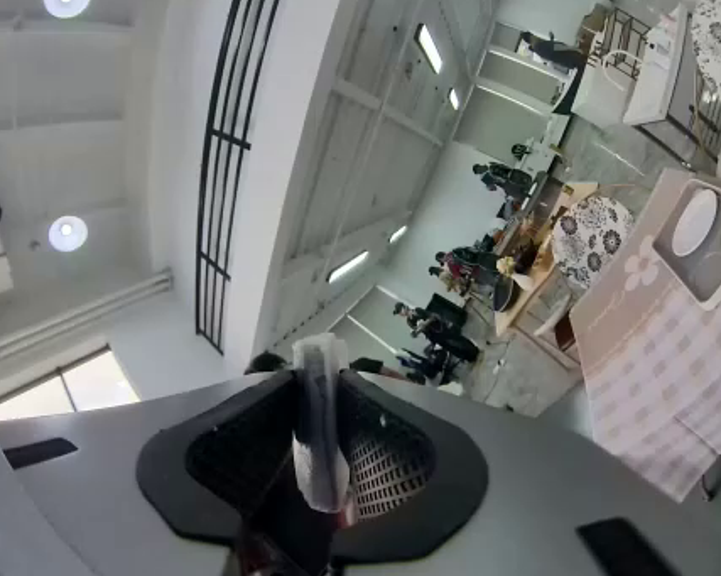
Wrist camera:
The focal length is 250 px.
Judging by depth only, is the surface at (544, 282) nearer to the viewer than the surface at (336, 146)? Yes
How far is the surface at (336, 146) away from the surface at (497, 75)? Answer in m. 4.89
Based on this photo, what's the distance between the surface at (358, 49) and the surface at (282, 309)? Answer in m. 3.23
